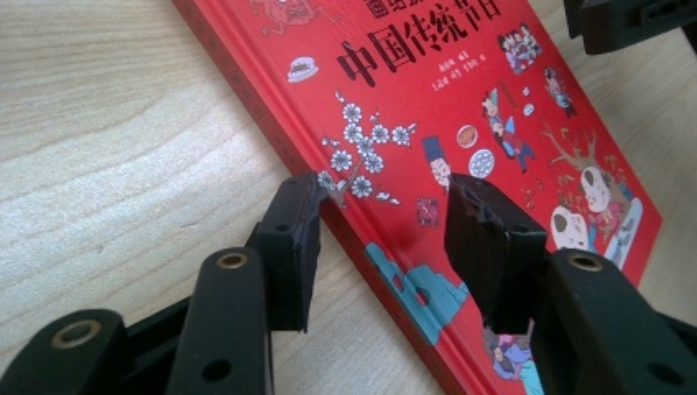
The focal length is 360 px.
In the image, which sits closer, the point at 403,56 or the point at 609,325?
the point at 609,325

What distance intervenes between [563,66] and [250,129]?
0.605ft

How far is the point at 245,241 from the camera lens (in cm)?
10.0

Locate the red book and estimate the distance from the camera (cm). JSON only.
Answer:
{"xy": [459, 124], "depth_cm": 14.1}

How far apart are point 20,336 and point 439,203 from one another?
11.2cm

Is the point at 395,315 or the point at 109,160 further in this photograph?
the point at 395,315

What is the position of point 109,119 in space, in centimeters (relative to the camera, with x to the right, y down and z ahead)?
(-6.2, -2.0, 9.1)

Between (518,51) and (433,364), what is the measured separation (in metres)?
0.156

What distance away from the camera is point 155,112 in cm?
9.7

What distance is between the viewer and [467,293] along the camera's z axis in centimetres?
11.3

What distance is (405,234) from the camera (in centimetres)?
10.6

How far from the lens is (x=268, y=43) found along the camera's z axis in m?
0.110

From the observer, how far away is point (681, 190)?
25.7 cm

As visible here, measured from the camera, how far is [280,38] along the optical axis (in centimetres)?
11.2

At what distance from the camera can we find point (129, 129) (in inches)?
3.65

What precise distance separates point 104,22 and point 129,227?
0.058 meters

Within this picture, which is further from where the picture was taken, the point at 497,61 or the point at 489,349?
the point at 497,61

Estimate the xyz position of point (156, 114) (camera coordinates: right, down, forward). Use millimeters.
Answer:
(-52, -23, 97)
